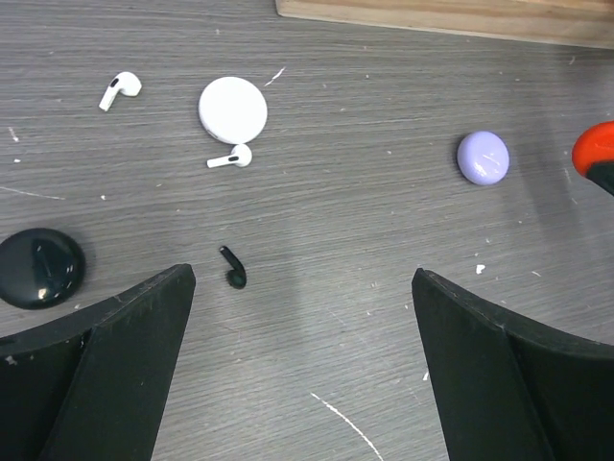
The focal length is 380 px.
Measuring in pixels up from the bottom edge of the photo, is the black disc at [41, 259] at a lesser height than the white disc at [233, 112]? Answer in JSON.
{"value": "yes"}
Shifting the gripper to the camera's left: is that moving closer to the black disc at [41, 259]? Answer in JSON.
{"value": "yes"}
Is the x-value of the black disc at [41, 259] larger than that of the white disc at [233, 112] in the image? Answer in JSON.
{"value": "no"}
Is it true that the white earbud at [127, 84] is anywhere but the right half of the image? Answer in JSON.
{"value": "yes"}
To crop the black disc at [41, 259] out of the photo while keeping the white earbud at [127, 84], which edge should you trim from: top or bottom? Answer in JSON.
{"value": "bottom"}
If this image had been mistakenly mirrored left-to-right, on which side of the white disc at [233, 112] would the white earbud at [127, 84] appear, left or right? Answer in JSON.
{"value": "right"}
